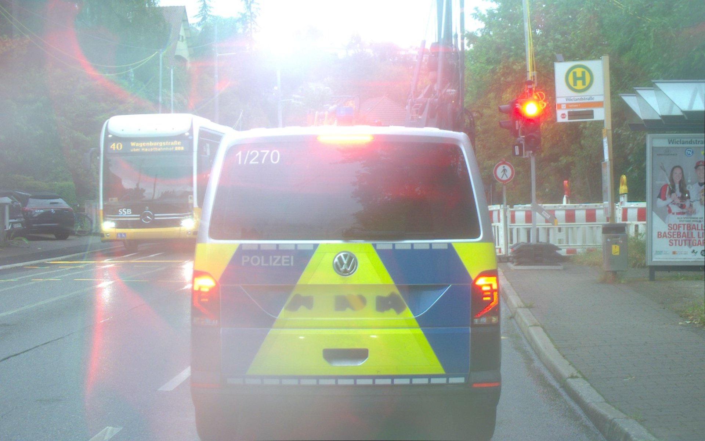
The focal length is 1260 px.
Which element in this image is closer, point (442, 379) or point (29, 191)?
point (442, 379)

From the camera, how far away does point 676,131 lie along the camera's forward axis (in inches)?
744

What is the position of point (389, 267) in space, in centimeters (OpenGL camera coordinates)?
(22, -29, -701)

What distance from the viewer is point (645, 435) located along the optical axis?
7417mm

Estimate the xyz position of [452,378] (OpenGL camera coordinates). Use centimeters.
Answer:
(57, -90, -702)

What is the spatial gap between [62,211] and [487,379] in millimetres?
30908

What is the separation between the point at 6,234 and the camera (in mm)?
31614

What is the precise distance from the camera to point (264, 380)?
7013 millimetres

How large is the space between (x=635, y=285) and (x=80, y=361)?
9.56 m

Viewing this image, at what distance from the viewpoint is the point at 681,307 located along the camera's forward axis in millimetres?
15291

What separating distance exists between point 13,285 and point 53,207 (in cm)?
1688

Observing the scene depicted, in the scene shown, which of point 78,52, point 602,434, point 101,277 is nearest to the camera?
point 602,434

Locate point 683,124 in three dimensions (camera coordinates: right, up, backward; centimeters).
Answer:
(423, 116, -1595)

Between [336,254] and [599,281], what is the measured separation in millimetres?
13334

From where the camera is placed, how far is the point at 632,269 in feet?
61.5

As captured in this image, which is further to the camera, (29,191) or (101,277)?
(29,191)

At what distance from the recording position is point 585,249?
2386 cm

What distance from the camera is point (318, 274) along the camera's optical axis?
700cm

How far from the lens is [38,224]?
36.3m

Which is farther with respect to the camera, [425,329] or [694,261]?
[694,261]

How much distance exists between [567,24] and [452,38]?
907 inches

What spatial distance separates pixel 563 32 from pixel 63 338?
2321cm

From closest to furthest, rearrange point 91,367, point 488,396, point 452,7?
1. point 488,396
2. point 91,367
3. point 452,7
